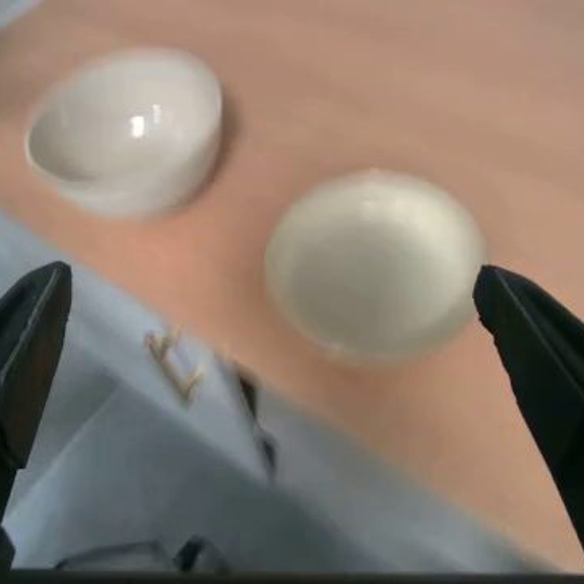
1. Is the bowl at <127, 124> more than 0.3 meters in width? Yes or no?
No.
